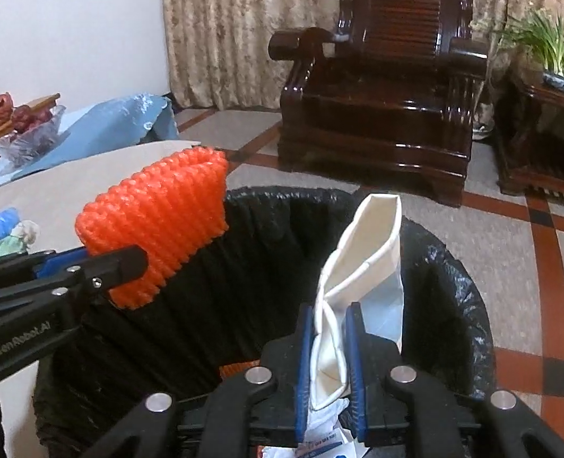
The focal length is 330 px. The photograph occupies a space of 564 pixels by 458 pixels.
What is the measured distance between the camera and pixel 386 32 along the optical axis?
139.3 cm

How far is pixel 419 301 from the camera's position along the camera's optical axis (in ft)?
0.763

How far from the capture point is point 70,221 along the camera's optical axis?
0.405 m

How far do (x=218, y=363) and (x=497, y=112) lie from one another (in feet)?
5.897

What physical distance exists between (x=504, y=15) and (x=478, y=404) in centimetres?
187.3

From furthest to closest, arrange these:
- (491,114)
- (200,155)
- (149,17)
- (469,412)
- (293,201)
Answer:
1. (149,17)
2. (491,114)
3. (293,201)
4. (200,155)
5. (469,412)

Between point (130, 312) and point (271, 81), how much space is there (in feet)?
7.076

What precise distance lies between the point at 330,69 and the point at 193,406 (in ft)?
4.972

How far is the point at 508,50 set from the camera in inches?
46.00

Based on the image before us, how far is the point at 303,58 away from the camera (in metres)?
1.211

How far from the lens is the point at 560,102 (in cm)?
83.1

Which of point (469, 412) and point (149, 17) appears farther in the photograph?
point (149, 17)

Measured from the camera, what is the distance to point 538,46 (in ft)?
2.978

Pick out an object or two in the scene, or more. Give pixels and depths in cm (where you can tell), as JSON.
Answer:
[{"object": "bin", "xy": [456, 271], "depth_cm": 21.6}, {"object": "orange net", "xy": [159, 218]}, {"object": "paper cup", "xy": [371, 249]}]

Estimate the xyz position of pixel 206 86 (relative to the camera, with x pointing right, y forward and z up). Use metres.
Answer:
(-0.623, 2.356, 1.115)

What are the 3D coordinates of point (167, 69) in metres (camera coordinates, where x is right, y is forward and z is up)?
(-1.011, 2.418, 1.337)

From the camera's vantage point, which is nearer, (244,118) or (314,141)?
(314,141)

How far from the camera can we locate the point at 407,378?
7.2cm
